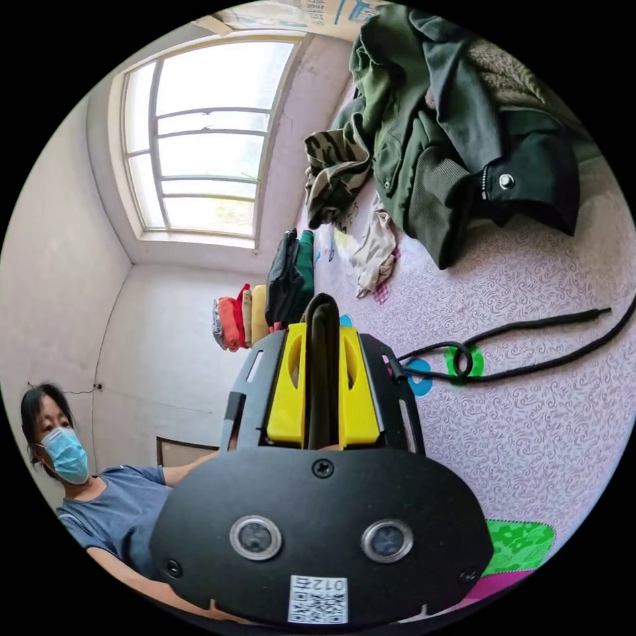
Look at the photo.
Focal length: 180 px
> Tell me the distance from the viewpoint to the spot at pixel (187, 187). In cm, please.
approximately 169.8 centimeters
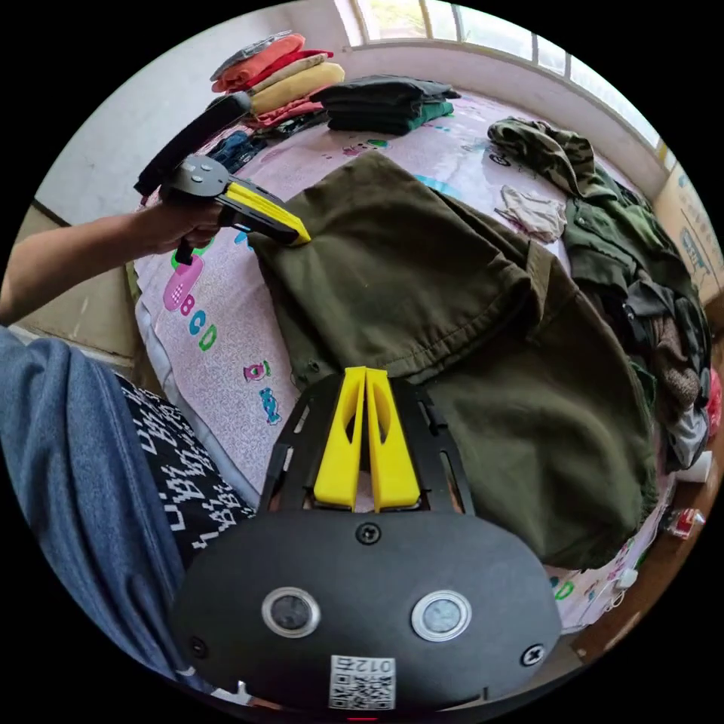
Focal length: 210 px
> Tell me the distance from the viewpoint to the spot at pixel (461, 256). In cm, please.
approximately 21.9 centimeters
